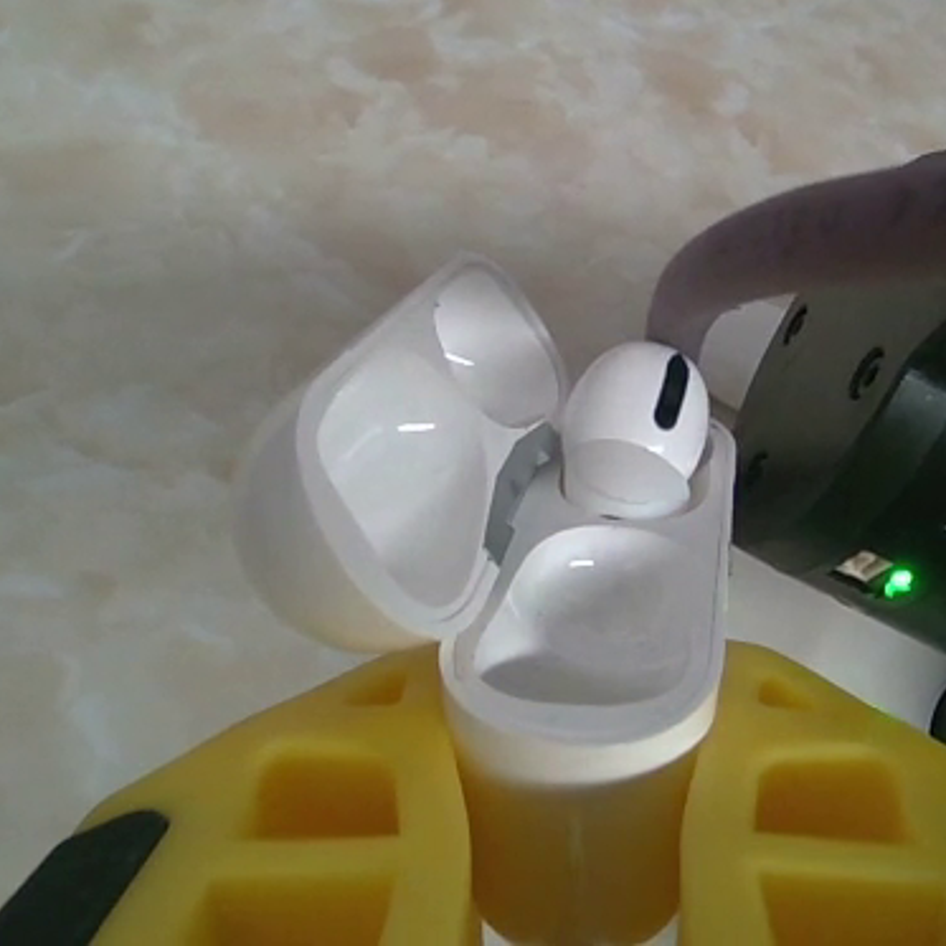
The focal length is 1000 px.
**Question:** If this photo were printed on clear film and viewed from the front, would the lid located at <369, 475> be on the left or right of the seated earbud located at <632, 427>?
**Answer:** left

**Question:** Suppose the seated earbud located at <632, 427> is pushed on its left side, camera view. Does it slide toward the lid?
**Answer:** no

